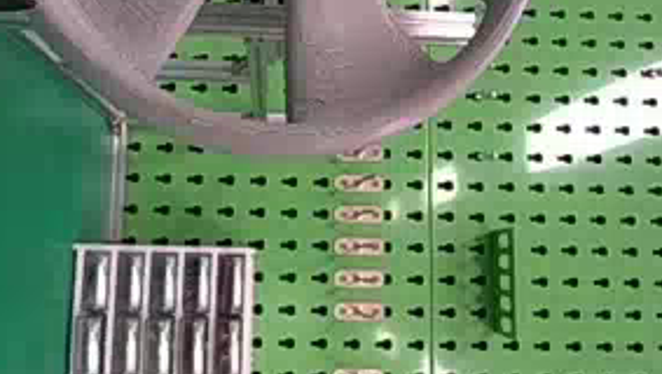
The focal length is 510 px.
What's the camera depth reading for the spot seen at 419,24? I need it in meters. 0.395 m
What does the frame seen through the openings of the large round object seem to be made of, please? It seems to be made of metal.
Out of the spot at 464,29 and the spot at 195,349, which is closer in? The spot at 464,29
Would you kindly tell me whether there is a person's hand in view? No, there is no person's hand in view.
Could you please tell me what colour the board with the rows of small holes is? Bright green
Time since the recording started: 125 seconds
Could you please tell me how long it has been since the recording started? It has been 125 seconds since the recording started.
